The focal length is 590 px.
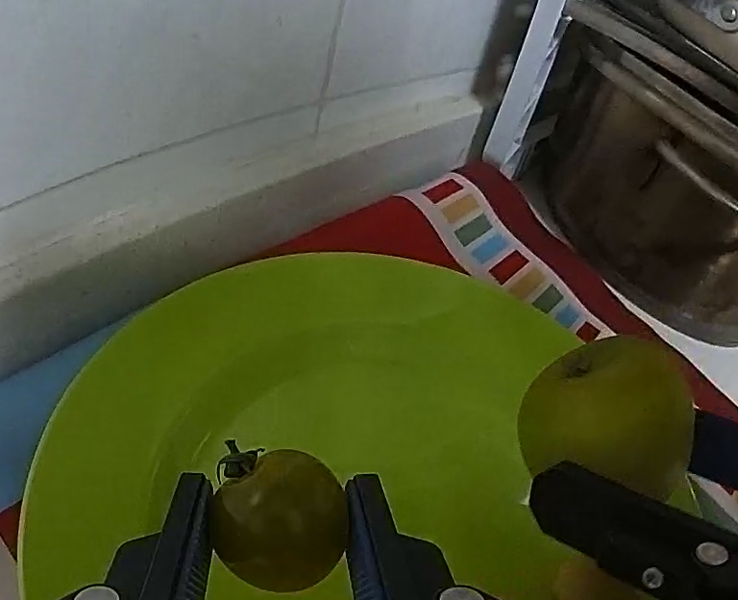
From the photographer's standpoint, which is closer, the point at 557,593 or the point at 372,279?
the point at 557,593

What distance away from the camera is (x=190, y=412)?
0.17 metres

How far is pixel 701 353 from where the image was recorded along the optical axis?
290 mm

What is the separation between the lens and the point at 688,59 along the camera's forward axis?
237 millimetres

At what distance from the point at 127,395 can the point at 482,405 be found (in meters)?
0.12

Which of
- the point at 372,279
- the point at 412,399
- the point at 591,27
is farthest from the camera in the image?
the point at 591,27

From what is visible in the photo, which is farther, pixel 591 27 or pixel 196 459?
pixel 591 27

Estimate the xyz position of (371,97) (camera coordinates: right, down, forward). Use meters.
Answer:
(0.003, -0.094, 0.265)

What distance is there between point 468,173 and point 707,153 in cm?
12.8

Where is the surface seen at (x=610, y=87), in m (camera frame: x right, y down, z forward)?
(0.124, -0.106, 0.265)

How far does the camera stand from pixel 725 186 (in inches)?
9.29

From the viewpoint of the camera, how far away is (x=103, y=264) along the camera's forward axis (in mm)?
175

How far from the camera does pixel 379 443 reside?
7.54 inches

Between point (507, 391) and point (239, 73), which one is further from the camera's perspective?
point (507, 391)

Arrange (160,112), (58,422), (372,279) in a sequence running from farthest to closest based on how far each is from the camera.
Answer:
(372,279), (160,112), (58,422)

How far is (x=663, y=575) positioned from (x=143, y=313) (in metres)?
0.17

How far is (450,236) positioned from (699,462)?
0.521ft

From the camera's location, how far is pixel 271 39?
0.20 metres

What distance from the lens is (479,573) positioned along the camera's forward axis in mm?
166

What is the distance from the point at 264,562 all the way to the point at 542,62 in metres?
0.28

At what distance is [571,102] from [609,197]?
0.196 ft

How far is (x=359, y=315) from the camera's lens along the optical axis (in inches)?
8.67

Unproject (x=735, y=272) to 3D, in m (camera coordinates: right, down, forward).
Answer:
(0.190, -0.017, 0.261)
